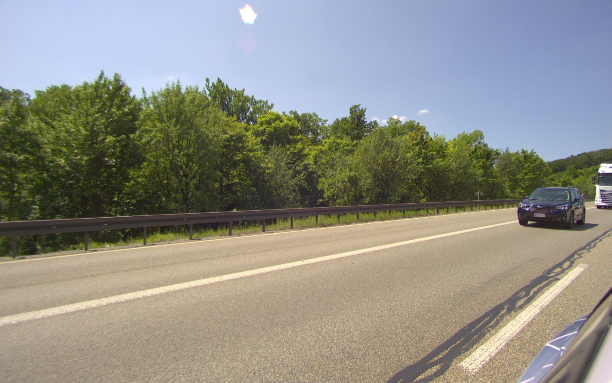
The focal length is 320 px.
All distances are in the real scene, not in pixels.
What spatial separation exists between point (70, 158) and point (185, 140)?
178 inches

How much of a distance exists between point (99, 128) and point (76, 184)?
2861 millimetres

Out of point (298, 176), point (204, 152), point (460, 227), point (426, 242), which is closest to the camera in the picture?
point (426, 242)

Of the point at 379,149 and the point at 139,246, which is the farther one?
the point at 379,149

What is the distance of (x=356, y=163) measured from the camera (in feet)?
89.8

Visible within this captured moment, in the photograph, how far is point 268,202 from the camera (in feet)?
67.5

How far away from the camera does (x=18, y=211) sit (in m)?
12.5

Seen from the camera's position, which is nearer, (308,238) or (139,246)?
(139,246)

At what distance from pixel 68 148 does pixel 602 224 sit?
2356cm

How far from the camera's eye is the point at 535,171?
49.0 metres

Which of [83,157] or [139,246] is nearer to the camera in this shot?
[139,246]

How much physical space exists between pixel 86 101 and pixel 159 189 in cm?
456

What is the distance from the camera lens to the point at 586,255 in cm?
726

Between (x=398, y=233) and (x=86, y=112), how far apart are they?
12664mm

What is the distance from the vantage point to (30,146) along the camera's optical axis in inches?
489

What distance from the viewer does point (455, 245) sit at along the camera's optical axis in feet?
27.7

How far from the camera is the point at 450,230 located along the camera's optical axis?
11.4 meters

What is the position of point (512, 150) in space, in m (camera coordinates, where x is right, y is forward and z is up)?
(38.25, 57.62, 6.47)

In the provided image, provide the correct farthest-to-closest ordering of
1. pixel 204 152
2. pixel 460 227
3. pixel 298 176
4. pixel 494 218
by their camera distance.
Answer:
1. pixel 298 176
2. pixel 494 218
3. pixel 204 152
4. pixel 460 227

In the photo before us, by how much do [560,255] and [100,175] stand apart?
17440 mm

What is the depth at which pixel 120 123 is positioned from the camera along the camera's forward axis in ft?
44.3

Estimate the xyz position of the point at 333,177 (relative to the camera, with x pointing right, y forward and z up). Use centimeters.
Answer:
(278, 2774, 84)

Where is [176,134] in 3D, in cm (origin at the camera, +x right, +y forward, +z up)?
(-543, 1369, 222)
